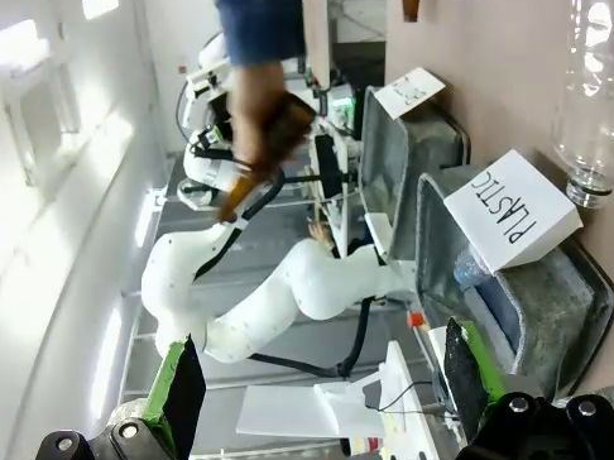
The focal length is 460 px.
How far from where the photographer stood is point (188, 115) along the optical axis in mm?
820

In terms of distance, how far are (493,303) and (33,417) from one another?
2521 millimetres

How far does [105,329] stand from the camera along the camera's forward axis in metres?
3.300

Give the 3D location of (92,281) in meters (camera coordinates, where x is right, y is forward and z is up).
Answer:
(-1.637, 3.252, -0.389)

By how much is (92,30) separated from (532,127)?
13.926ft

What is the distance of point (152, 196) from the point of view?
502.3 cm

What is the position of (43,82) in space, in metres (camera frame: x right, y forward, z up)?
(-1.808, 2.697, 1.017)

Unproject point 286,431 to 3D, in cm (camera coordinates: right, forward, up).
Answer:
(-5.0, 105.2, -49.2)

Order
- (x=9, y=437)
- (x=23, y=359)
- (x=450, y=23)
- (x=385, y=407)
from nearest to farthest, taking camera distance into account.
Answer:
(x=450, y=23) → (x=385, y=407) → (x=9, y=437) → (x=23, y=359)

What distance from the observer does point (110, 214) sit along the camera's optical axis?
3.787 metres

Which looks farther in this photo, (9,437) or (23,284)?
(23,284)

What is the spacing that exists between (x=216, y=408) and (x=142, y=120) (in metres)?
3.318

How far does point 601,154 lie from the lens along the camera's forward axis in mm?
349

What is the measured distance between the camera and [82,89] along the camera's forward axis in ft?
11.153

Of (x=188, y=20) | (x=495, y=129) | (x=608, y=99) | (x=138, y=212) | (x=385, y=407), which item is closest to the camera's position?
(x=608, y=99)

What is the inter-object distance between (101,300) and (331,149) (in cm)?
231.1

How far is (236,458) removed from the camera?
3020 mm

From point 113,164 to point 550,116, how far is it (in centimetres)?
411.2

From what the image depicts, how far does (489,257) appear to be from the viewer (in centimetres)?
39.7

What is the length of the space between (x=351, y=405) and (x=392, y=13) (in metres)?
1.000

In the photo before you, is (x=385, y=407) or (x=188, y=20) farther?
(x=188, y=20)

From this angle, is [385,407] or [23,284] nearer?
[385,407]

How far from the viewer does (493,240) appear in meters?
0.405
